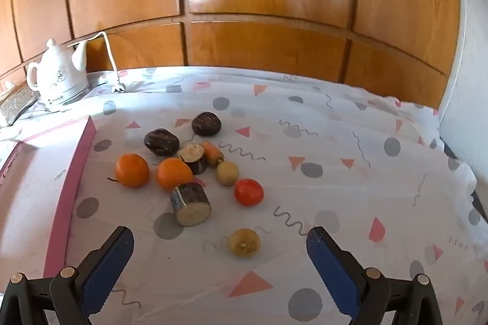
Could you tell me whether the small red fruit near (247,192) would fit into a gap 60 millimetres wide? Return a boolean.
True
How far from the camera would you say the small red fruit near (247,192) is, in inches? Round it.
I'd estimate 8 inches.
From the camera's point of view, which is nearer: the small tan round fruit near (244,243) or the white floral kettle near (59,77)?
That would be the small tan round fruit.
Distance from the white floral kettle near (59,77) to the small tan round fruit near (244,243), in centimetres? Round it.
56 centimetres
